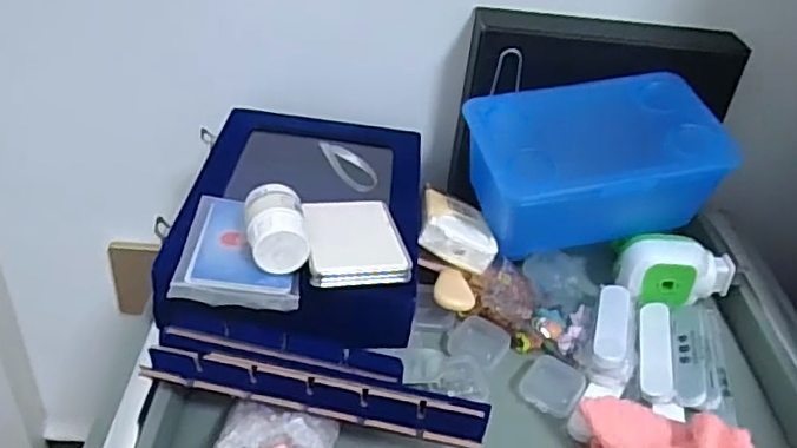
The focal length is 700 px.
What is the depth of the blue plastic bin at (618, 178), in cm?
48.2
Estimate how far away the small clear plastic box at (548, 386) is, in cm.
43.7
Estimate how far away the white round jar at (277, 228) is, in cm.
39.8
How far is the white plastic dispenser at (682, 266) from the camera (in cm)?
50.0
